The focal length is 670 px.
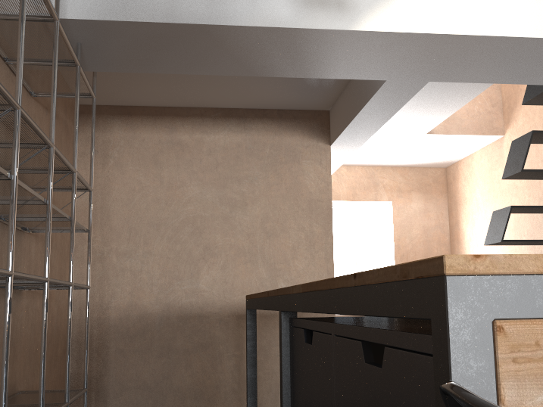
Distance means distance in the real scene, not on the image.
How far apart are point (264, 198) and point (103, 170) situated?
137 cm

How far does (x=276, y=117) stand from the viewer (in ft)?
19.3

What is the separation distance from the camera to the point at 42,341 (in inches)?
109

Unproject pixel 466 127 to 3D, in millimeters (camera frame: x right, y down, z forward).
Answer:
(2021, -787, 6890)

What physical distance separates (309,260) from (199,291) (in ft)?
3.15

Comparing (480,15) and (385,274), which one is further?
(480,15)

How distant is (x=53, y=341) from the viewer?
4732 millimetres

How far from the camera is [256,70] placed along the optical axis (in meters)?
3.98

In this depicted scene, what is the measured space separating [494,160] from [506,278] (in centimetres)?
674

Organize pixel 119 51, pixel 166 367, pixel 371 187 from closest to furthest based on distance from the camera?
pixel 119 51
pixel 166 367
pixel 371 187

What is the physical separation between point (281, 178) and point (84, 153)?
5.47 feet

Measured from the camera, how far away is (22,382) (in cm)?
389

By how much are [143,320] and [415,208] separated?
4.17m

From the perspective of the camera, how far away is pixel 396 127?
21.5 ft

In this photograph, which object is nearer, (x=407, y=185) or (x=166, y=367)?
(x=166, y=367)

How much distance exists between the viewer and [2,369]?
220 cm

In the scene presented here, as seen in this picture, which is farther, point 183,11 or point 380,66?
point 380,66

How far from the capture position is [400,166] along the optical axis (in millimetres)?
8457

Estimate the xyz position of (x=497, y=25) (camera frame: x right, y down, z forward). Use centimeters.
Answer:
(119, -94, 349)

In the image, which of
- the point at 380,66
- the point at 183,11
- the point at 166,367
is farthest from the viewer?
the point at 166,367

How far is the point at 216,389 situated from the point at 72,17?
131 inches

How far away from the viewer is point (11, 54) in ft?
11.2

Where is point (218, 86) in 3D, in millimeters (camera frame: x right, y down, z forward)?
(-415, -918, 5272)
